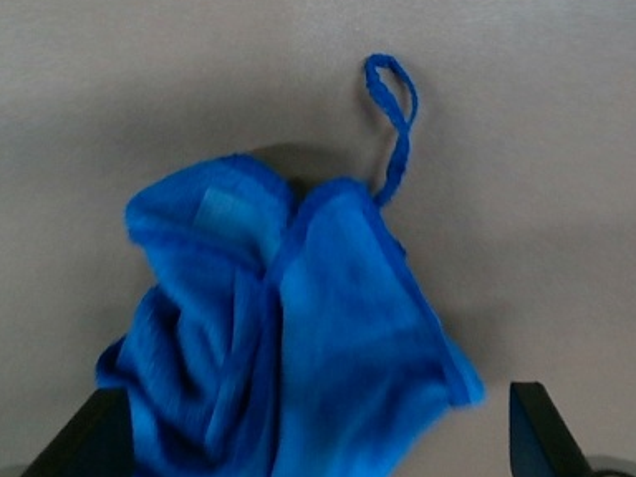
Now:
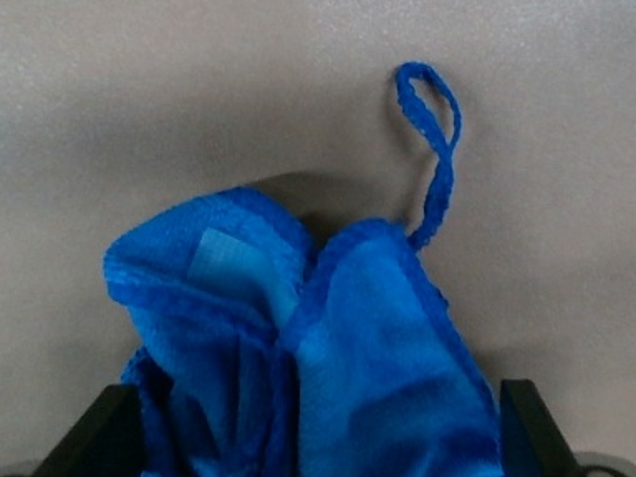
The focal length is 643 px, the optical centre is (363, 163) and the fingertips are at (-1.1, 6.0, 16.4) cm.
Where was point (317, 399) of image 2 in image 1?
[297, 321]
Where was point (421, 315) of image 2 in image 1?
[382, 259]
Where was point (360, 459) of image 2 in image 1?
[331, 374]
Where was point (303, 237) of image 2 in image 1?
[287, 193]
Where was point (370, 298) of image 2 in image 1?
[340, 243]
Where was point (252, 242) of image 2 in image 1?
[246, 198]
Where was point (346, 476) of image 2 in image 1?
[320, 385]
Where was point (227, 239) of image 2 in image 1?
[226, 195]
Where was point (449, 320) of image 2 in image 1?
[407, 267]
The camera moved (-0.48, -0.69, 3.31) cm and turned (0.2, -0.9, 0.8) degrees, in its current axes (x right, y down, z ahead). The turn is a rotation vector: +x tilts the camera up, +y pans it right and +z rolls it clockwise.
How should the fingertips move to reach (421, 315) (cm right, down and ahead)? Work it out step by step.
Match in image 1: (382, 259)
Lens distortion: small
With the camera's turn undone = (382, 259) rotated by (-0.2, 0.9, -0.8) degrees = (393, 261)
Disparity in y = 261 − 315 = -54 px
Pixels from centre = 261 − 163 = 98 px
Depth = (focal length × move down − pixels from centre × move ahead) ÷ disparity = (643 × (-0.69) − 98 × 3.31) ÷ (-54) = (-443.67 − 324.38) ÷ (-54) = -768.05 ÷ (-54) = 14.2 cm
Right of the camera = (x − centre x) × depth ÷ focal length = (421 − 363) × 14.2 ÷ 643 = 1.3 cm
Down from the camera = (y − centre y) × depth ÷ focal length = (315 − 163) × 14.2 ÷ 643 = 3.4 cm
From the fingertips = (right, down, depth) − fingertips = (1.3, 3.4, 14.2) − (-1.1, 6.0, 16.4) = (2.4, -2.6, -2.2) cm
Between the fingers? no
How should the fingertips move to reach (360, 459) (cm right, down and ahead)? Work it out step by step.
Match in image 1: (331, 374)
Lens distortion: small
With the camera's turn undone = (331, 374) rotated by (-0.2, 0.9, -0.8) degrees = (344, 377)
Disparity in y = 377 − 459 = -82 px
Pixels from centre = 377 − 163 = 214 px
Depth = (focal length × move down − pixels from centre × move ahead) ÷ disparity = (643 × (-0.69) − 214 × 3.31) ÷ (-82) = (-443.67 − 708.34) ÷ (-82) = -1152.01 ÷ (-82) = 14.0 cm
Right of the camera = (x − centre x) × depth ÷ focal length = (360 − 363) × 14.0 ÷ 643 = -0.1 cm
Down from the camera = (y − centre y) × depth ÷ focal length = (459 − 163) × 14.0 ÷ 643 = 6.4 cm
From the fingertips = (right, down, depth) − fingertips = (-0.1, 6.4, 14.0) − (-1.1, 6.0, 16.4) = (1.0, 0.4, -2.4) cm
Between the fingers? yes
